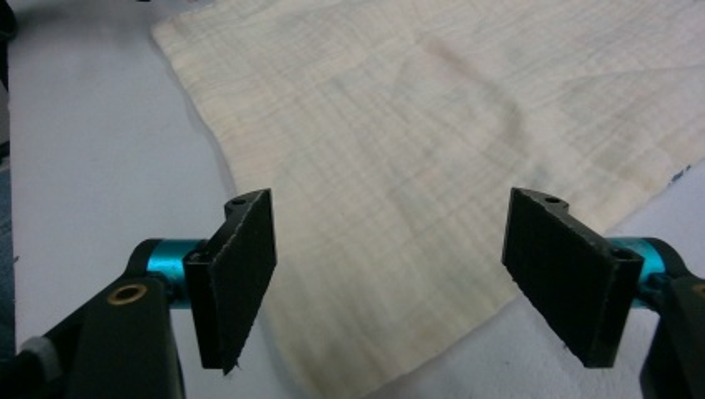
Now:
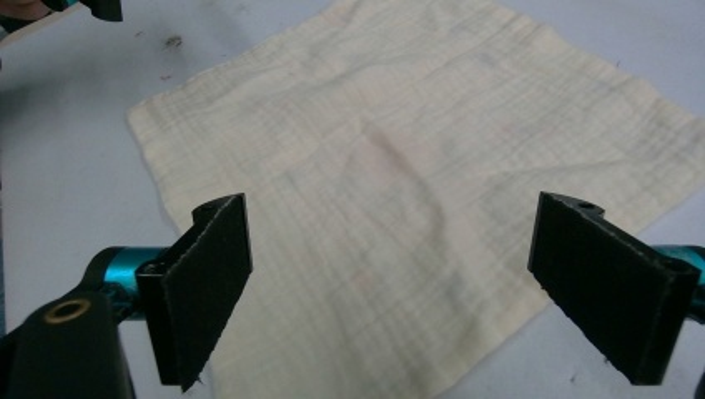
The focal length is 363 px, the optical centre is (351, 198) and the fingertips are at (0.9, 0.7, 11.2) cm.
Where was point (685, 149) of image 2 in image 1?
out of view
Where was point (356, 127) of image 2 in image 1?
[409, 38]
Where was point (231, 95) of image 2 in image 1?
[268, 12]
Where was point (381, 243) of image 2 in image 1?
[447, 141]
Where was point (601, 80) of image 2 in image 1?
out of view
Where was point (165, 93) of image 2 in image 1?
[193, 12]
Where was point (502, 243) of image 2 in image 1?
[588, 141]
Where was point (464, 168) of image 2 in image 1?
[535, 74]
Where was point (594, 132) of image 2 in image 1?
[681, 39]
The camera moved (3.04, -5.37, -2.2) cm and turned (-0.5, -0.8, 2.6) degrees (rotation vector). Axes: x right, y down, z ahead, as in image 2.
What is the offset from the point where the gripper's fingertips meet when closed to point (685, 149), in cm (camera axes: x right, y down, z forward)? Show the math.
Match in image 1: out of view, so can't triangulate
Depth: about 18.9 cm
Right of the camera = (x - centre x) * depth / focal length = (685 - 351) * 18.9 / 363 = 17.4 cm
Down from the camera = (y - centre y) * depth / focal length = (149 - 198) * 18.9 / 363 = -2.6 cm
From the fingertips = (right, down, depth) - fingertips = (17.4, -2.6, 18.9) - (0.9, 0.7, 11.2) = (16.5, -3.3, 7.7) cm
Between the fingers? no
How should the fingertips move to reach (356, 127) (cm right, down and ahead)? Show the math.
Match in image 1: (409, 38)
Lens distortion: small
With the camera's turn undone = (409, 38) rotated by (0.5, 0.8, -2.6) degrees = (407, 31)
Disparity in y = 31 - 127 = -96 px
Pixels from centre = 31 - 198 = -167 px
Depth = (focal length * move down - pixels from centre * move ahead) / disparity = (363 * (-5.37) - (-167) * (-2.2)) / (-96) = (-1949.31 - 367.4) / (-96) = -2316.71 / (-96) = 24.1 cm
Right of the camera = (x - centre x) * depth / focal length = (356 - 351) * 24.1 / 363 = 0.3 cm
Down from the camera = (y - centre y) * depth / focal length = (127 - 198) * 24.1 / 363 = -4.7 cm
From the fingertips = (right, down, depth) - fingertips = (0.3, -4.7, 24.1) - (0.9, 0.7, 11.2) = (-0.6, -5.4, 12.9) cm
Between the fingers? no
